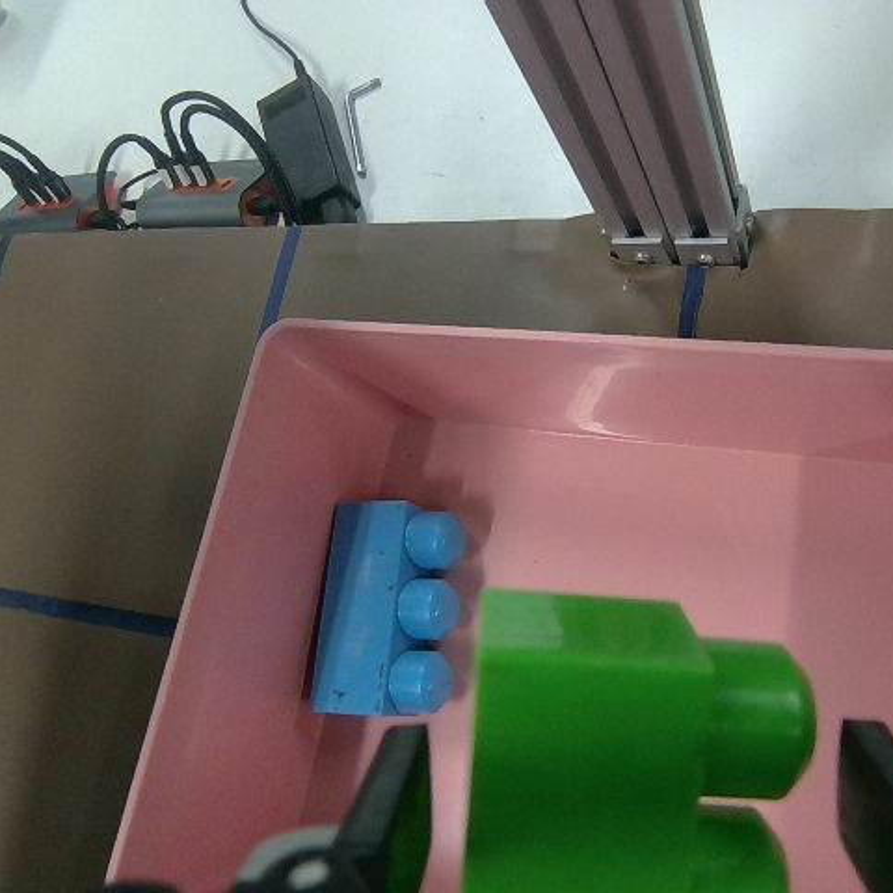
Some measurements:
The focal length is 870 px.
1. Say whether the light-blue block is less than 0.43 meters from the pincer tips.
yes
